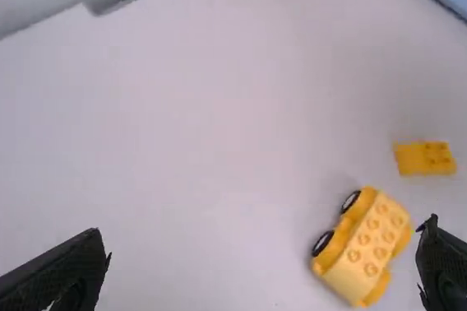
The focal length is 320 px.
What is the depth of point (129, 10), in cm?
37.1
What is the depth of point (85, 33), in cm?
34.6
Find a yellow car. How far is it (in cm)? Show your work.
Location: (353, 254)
Endpoints: (334, 290), (396, 202)
Span in pixels = sqrt((396 - 334)^2 + (290 - 202)^2) = 108 px
Physical span: about 9.1 cm
Distance from the camera = focal length * physical span / span in pixels = 320 * 9.1 / 108 = 27.0 cm
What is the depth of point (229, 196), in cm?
29.4
